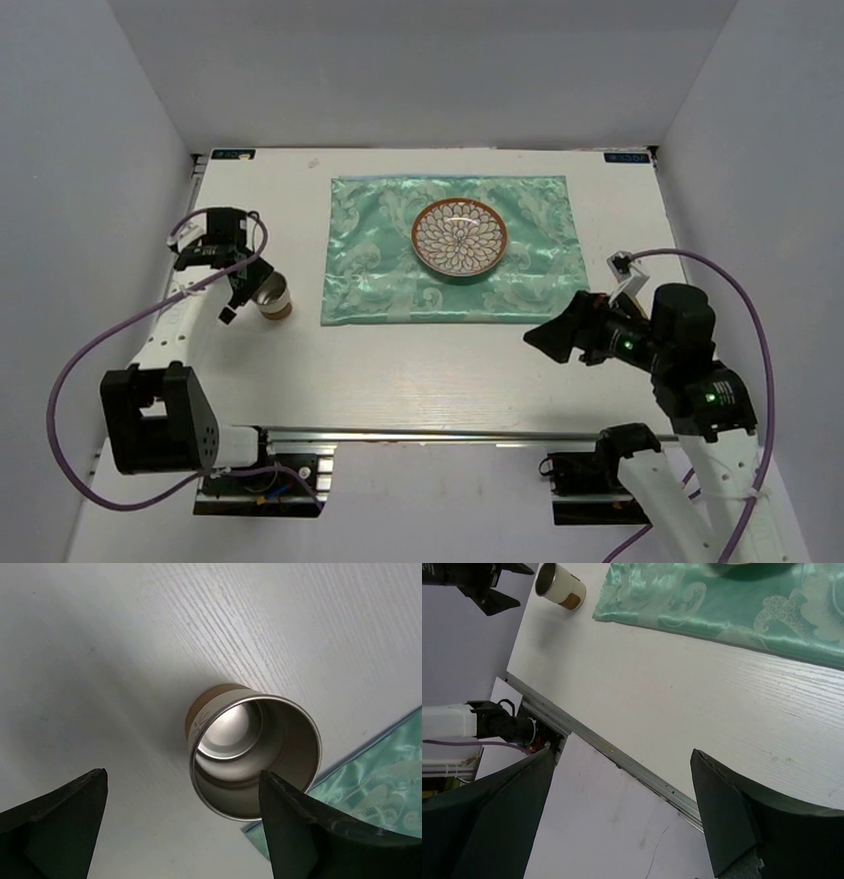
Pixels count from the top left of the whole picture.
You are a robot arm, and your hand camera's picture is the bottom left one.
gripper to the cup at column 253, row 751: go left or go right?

I'd say right.

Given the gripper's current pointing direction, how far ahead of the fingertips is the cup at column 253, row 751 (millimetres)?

73 millimetres ahead.

